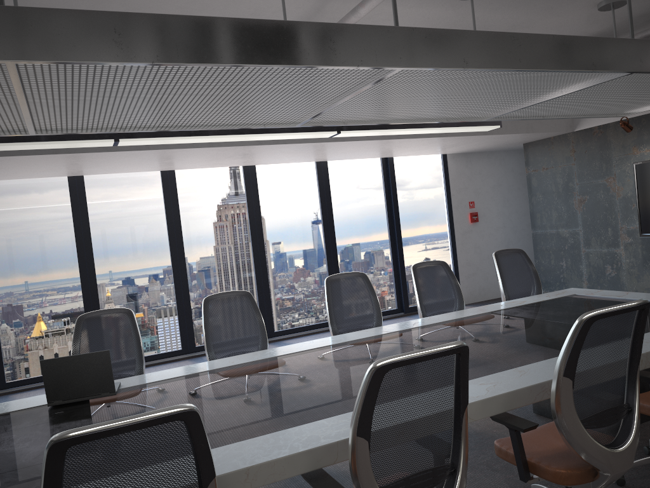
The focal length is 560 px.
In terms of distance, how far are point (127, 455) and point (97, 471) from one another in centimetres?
9

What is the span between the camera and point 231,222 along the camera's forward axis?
26.2 ft

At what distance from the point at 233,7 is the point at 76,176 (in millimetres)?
3839

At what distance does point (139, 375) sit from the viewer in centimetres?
372

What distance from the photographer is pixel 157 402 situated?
3.05 meters

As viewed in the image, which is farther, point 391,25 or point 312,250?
point 312,250

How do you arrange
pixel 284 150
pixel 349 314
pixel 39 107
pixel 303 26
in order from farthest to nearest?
pixel 284 150
pixel 349 314
pixel 39 107
pixel 303 26

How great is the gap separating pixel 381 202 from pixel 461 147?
1.48 m

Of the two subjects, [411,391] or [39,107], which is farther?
[39,107]

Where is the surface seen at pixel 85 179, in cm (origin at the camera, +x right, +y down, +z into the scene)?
(-307, -83, 722)

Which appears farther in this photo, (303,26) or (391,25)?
(391,25)

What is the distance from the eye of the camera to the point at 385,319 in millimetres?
8901

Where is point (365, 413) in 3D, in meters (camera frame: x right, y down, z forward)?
(0.14, 0.56, 1.86)

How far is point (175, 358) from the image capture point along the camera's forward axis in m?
7.58

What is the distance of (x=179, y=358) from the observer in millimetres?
7582

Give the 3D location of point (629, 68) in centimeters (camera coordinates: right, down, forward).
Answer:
(177, -102, 328)

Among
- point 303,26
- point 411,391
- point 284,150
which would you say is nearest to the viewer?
point 411,391

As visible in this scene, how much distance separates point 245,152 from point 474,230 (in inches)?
186

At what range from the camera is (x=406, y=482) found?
6.44 ft

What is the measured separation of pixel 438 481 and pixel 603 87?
2.98m

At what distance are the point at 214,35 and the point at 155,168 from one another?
5.12m

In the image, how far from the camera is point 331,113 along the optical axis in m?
3.64

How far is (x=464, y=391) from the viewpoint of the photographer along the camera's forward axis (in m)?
2.03
